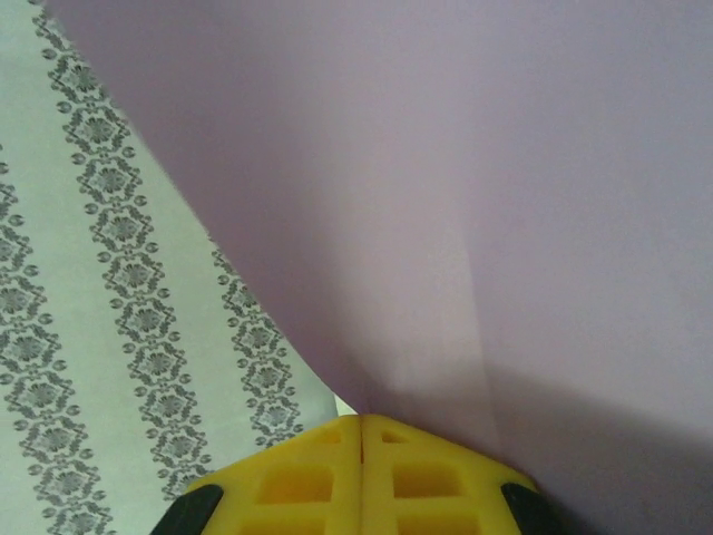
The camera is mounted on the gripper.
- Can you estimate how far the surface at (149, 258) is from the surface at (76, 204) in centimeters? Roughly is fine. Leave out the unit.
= 10
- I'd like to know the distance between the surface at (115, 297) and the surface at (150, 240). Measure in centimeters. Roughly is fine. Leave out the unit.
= 8
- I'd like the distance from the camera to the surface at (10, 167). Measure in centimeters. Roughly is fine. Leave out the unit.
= 50
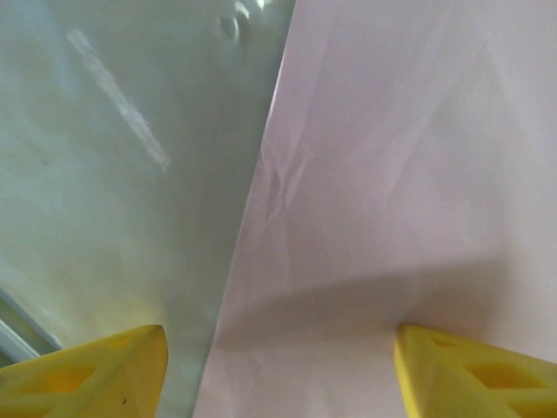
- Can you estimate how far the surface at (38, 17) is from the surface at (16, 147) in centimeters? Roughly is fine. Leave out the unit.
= 3
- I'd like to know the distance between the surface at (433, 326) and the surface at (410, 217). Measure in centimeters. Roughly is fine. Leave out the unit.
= 3
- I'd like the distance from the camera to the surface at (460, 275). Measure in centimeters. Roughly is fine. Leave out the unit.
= 9
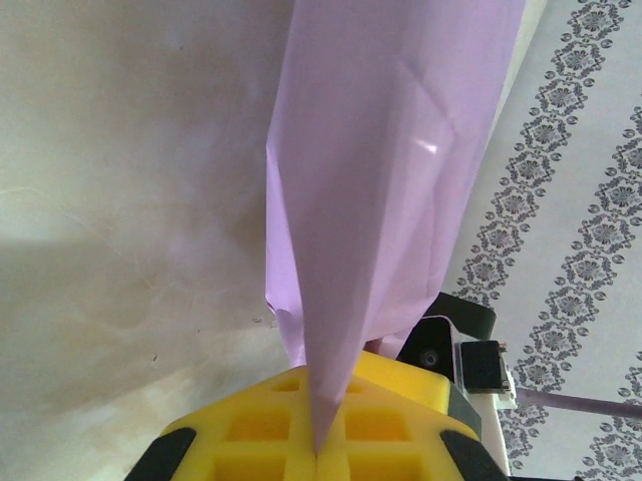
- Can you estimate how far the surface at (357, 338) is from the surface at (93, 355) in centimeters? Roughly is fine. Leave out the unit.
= 6
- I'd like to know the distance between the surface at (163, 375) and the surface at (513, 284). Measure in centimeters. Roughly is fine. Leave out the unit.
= 64
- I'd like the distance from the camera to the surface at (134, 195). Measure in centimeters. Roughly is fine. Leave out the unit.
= 8
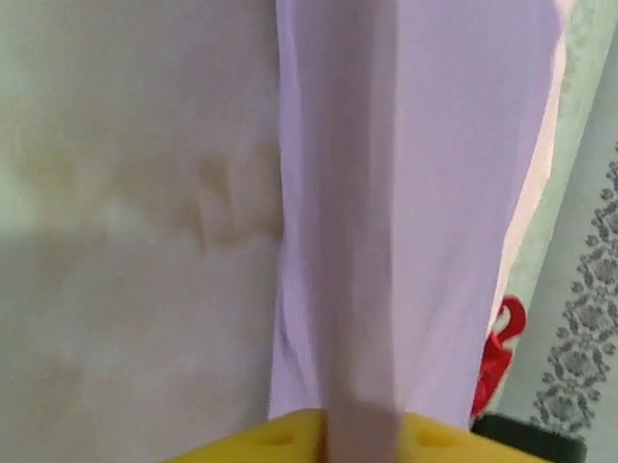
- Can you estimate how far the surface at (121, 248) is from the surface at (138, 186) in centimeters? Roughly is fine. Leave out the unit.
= 1
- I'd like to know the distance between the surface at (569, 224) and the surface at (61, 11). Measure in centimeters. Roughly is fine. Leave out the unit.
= 68
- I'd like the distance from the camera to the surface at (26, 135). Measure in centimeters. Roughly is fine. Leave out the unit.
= 8
